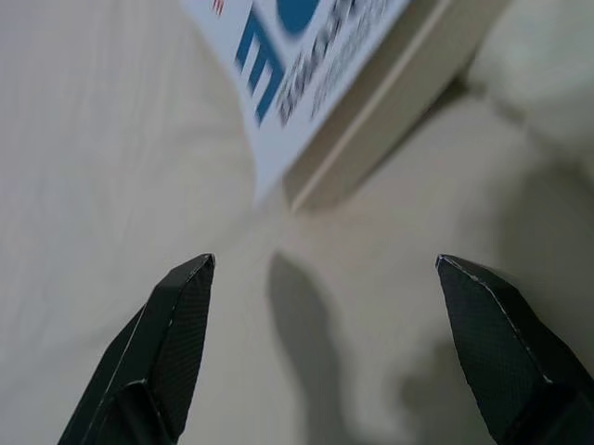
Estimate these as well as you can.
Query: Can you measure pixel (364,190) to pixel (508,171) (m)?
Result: 0.044 metres.
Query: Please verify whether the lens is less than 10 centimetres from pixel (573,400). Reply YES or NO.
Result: YES.
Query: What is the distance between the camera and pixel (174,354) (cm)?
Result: 7.5 centimetres.
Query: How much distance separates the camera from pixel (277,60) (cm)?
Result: 11.7 centimetres.
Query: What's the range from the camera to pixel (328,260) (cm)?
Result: 13.4 centimetres.
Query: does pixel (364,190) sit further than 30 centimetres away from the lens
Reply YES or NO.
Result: NO.
